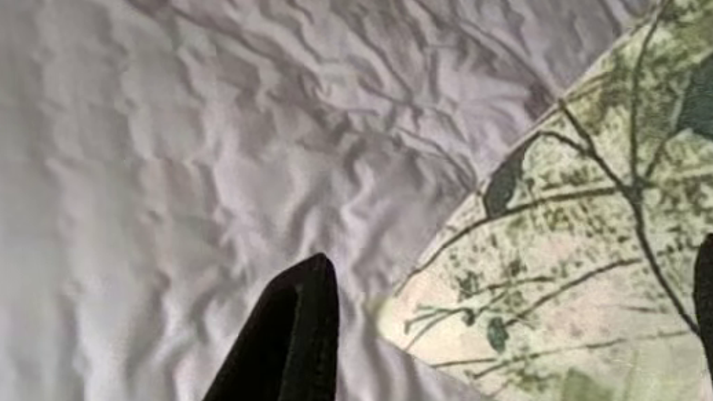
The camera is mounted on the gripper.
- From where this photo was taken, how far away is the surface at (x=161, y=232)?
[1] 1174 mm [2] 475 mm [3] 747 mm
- [3]
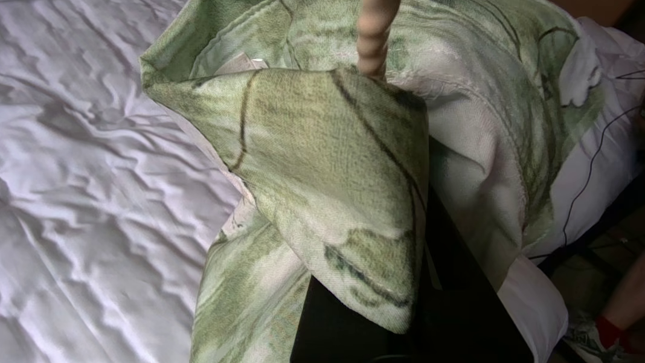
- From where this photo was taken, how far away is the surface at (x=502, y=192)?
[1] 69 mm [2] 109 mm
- [2]
